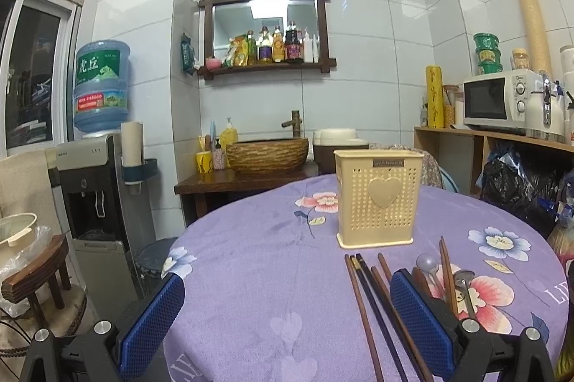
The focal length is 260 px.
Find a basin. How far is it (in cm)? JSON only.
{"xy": [267, 155], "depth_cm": 102.0}
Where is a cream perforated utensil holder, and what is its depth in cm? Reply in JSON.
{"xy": [379, 197], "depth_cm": 38.2}
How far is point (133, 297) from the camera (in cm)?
89.4
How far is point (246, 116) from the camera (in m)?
1.382
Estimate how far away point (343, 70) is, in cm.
132.3
